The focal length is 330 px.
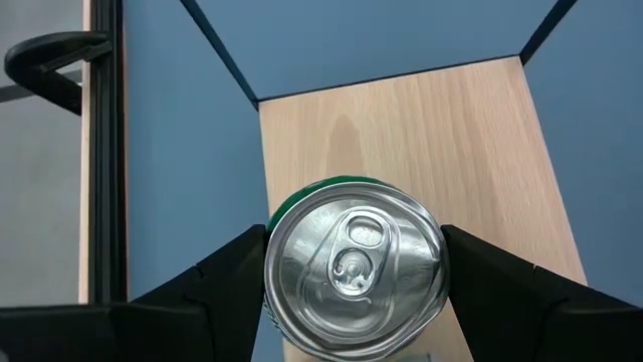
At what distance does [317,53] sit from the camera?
0.29 m

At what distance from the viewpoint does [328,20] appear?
0.29 m

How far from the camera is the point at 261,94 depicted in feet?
0.94

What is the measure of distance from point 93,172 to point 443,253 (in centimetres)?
29.3

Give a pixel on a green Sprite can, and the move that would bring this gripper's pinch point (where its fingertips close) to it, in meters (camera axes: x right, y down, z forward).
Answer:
[354, 266], offset (-0.002, 0.004, -0.019)

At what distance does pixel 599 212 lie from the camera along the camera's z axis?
0.775ft

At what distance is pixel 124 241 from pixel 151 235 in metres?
0.02

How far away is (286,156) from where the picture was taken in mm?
227

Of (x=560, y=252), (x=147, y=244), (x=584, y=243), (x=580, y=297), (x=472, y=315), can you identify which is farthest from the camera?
(x=147, y=244)

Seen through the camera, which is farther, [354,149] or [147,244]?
[147,244]

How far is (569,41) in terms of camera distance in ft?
0.86

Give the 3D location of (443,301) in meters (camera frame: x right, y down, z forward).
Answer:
(0.033, 0.033, 0.090)

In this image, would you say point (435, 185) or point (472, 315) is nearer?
point (472, 315)

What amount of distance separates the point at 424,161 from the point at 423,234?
13.4 cm

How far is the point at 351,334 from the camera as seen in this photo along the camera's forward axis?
0.293 feet

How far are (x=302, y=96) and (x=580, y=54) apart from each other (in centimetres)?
22.8

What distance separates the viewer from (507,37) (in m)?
0.27

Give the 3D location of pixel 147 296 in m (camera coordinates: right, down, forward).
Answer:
(-0.034, 0.022, 0.062)
